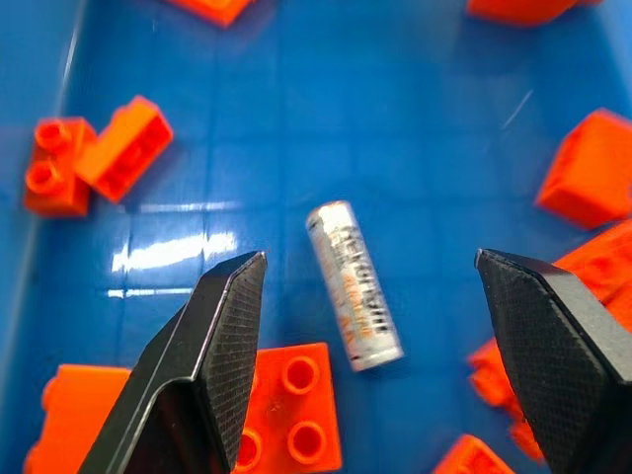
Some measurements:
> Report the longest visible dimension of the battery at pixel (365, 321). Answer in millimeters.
around 50 mm
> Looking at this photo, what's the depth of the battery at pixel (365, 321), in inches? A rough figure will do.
I'd say 4 in.
